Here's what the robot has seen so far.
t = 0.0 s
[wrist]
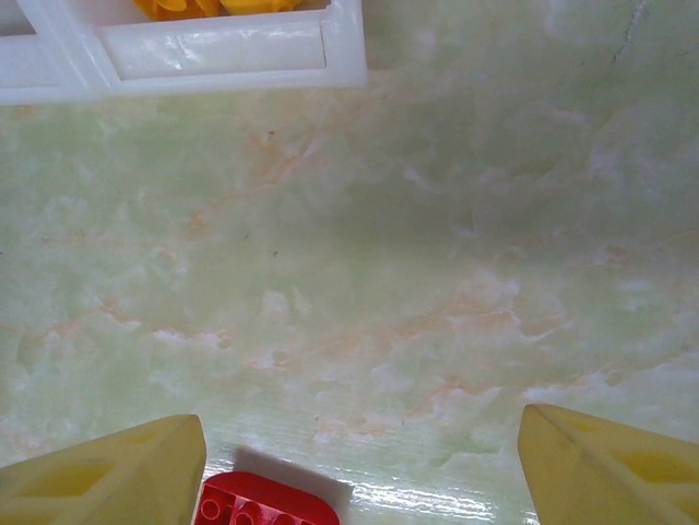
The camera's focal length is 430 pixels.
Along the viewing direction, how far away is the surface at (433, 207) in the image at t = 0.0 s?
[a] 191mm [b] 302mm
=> a
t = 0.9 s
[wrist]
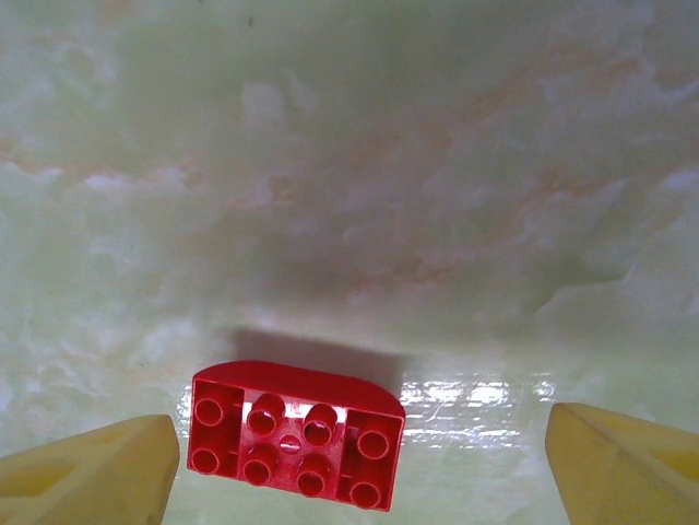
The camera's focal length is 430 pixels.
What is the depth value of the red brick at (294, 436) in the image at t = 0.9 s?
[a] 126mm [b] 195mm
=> a
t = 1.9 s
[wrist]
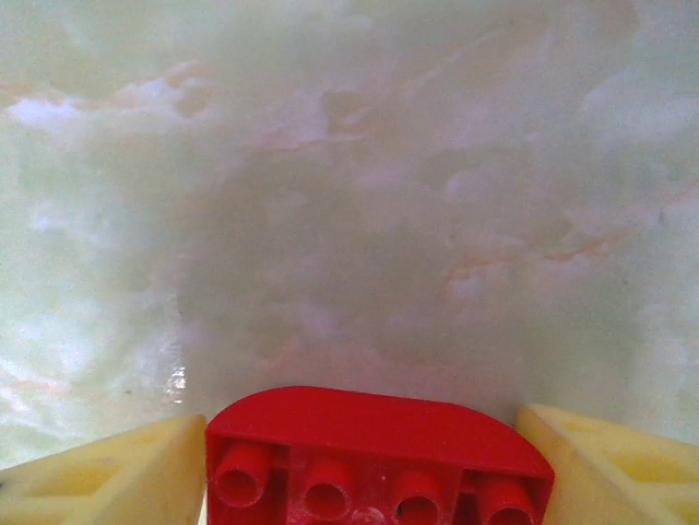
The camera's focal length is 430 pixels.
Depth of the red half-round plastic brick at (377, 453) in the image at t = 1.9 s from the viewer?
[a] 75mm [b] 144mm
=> a
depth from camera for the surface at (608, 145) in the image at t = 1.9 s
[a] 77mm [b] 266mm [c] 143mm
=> a
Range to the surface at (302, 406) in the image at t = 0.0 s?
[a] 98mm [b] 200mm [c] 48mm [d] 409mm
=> b
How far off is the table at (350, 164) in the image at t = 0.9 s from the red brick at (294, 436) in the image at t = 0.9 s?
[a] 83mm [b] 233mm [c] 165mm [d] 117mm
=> a
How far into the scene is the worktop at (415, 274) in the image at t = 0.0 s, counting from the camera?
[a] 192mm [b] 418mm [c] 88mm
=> a
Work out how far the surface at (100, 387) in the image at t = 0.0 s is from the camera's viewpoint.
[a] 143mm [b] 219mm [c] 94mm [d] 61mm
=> b
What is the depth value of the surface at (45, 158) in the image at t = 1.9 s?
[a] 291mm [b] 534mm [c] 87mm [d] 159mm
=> c
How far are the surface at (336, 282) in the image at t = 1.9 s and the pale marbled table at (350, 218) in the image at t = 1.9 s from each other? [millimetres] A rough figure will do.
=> 14mm.
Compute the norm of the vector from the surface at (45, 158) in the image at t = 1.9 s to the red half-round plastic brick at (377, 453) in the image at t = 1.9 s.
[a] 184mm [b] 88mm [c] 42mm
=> b
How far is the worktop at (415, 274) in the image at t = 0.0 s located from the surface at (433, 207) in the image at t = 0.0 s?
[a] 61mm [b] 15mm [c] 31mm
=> c
